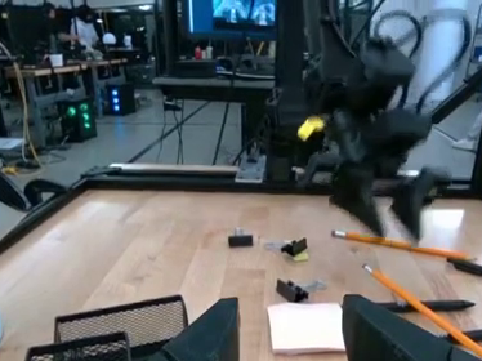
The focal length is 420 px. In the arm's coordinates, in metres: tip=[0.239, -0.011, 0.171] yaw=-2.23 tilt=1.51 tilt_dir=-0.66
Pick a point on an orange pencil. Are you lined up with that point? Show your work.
Orange pencil: pixel (388, 282)
Going straight down, the gripper lands: below the picture
Gap right in the picture ~ 0.149 m
Gap up in the picture ~ 0.320 m
Picture right, in the arm's axes = (cos(yaw), sin(yaw)) = (cos(-2.23), sin(-2.23)) = (-0.612, -0.790)
Picture up, in the arm's axes = (-sin(yaw), cos(yaw)) = (0.790, -0.612)
Move = gap right * picture right + gap up * picture up = 0.149 * (-0.612, -0.790) + 0.320 * (0.790, -0.612) = (0.162, -0.314) m
New position = tip + move = (0.239, -0.011) + (0.162, -0.314) = (0.401, -0.325) m
Length of the move = sqrt(0.162**2 + (-0.314)**2) = 0.353 m
Lined up (within 0.02 m)? 0.353 >= 0.02, so no
